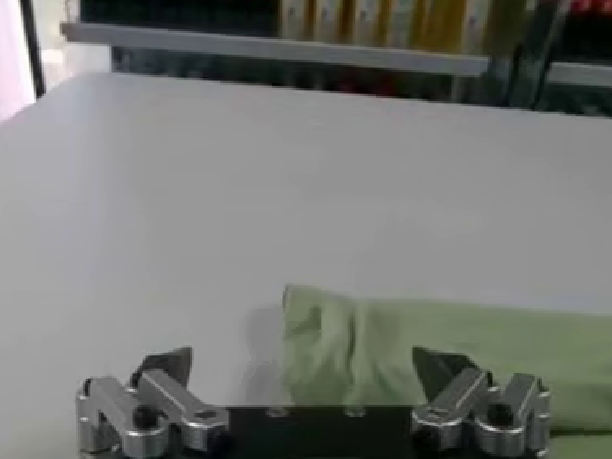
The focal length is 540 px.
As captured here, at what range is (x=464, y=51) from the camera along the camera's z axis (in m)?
1.10

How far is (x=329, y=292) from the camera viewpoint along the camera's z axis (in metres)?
0.33

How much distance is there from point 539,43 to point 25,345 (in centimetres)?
101.3

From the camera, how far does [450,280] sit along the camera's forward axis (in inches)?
13.65

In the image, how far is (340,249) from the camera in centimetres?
36.5

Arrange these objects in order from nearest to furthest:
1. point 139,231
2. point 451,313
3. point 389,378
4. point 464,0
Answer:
point 389,378, point 451,313, point 139,231, point 464,0

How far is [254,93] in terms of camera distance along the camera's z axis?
604mm

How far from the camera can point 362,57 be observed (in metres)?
1.09

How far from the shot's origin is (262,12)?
3.597ft

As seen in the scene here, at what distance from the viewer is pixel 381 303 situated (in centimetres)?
31.3

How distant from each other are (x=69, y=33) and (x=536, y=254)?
3.527 ft

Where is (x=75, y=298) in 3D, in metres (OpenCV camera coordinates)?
(-0.132, 0.040, 0.300)

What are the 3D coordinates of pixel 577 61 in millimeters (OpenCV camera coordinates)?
(539, -335, 1100)

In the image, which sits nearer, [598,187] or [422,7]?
[598,187]

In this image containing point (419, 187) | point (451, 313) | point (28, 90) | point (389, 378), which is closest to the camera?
point (389, 378)

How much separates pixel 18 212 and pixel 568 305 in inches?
14.49

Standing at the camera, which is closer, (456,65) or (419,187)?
(419,187)

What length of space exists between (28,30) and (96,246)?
0.89 m

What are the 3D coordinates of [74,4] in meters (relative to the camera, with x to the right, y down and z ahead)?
(-0.494, -0.479, 1.107)

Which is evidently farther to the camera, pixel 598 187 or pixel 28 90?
pixel 28 90

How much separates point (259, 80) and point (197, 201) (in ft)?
3.29

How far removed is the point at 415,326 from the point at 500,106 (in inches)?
35.16

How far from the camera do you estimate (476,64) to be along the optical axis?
1.09 metres
